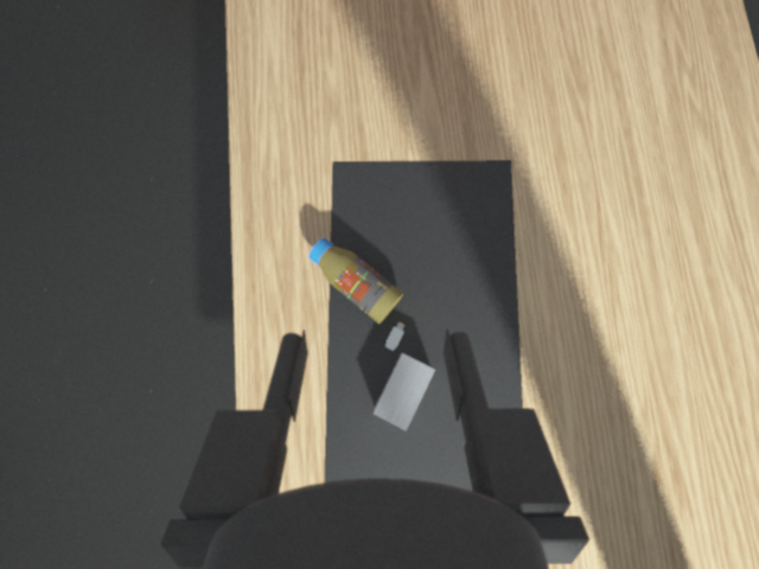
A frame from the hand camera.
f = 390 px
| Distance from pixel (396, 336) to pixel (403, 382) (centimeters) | 5.8 |
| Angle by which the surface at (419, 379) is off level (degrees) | 0 |
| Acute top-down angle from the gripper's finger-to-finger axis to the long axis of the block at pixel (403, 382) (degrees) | 63 |
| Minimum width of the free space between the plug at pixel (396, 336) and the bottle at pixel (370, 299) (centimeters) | 1.5 |
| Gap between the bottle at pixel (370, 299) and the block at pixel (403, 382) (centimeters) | 4.1 |
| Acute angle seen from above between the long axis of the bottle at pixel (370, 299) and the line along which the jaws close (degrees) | 40 |
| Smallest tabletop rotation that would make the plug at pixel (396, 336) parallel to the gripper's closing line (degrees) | 63 |
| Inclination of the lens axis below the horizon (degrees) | 81 |
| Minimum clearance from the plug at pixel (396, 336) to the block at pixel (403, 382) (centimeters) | 0.9 |
